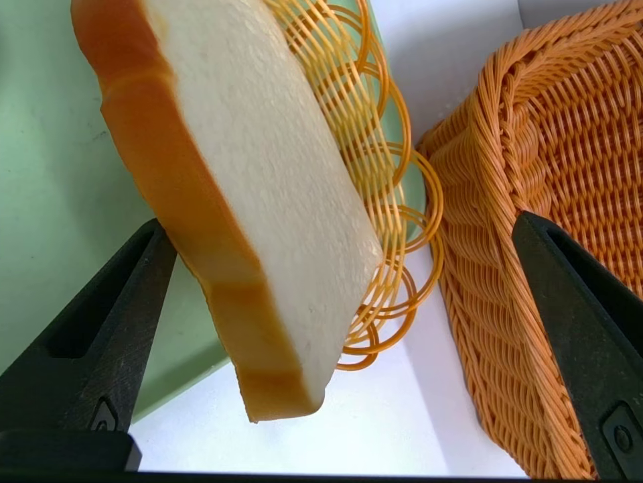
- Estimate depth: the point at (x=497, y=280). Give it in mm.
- Its depth is about 220 millimeters.
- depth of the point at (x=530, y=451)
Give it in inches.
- Estimated at 10.2 inches.
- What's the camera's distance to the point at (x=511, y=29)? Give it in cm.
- Somewhere near 33.2 centimeters.
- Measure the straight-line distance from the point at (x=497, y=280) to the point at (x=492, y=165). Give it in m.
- Roughly 0.066 meters in a straight line.
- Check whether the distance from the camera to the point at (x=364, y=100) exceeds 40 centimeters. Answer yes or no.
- No.
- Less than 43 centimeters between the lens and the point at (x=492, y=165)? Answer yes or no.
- Yes.
